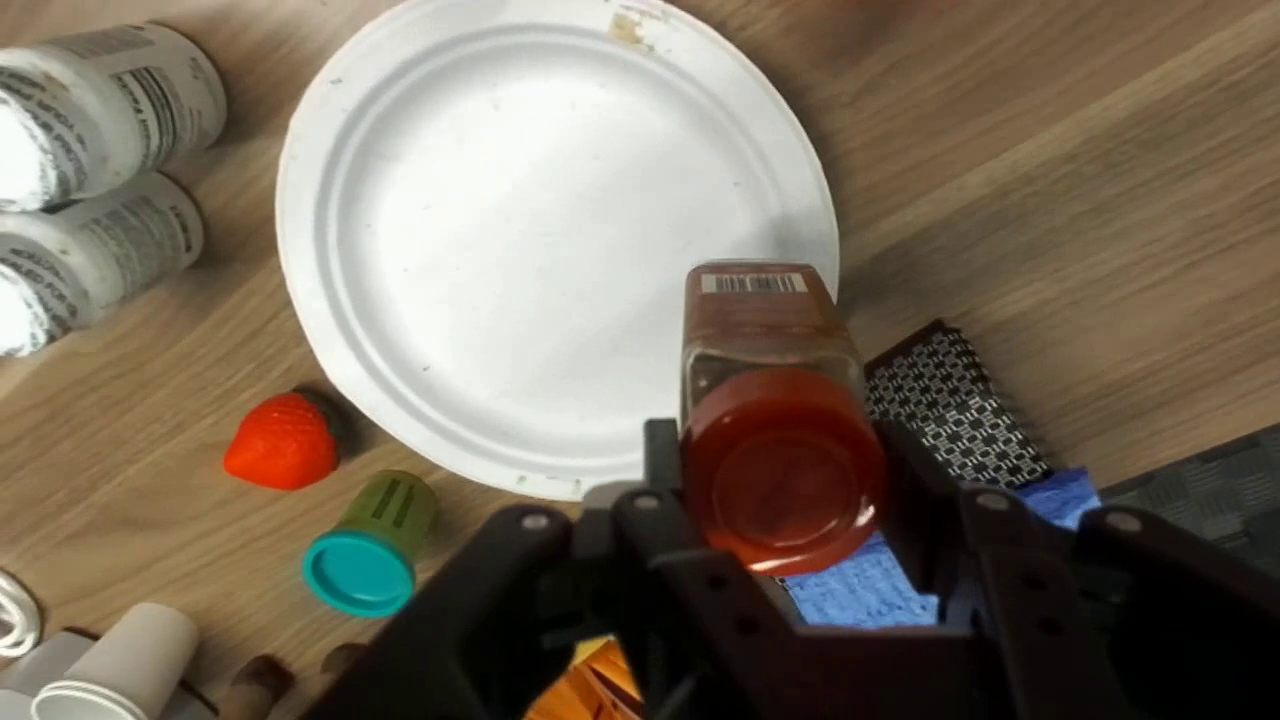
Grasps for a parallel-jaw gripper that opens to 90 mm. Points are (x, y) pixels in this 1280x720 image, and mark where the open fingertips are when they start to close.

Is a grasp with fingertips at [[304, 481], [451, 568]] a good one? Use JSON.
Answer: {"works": true}

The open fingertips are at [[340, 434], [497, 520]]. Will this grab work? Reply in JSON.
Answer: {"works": false, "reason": "misses"}

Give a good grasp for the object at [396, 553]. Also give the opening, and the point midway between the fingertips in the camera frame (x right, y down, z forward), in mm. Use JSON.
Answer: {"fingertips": [[313, 500], [439, 559]], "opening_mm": 66, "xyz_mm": [-130, 82, 359]}

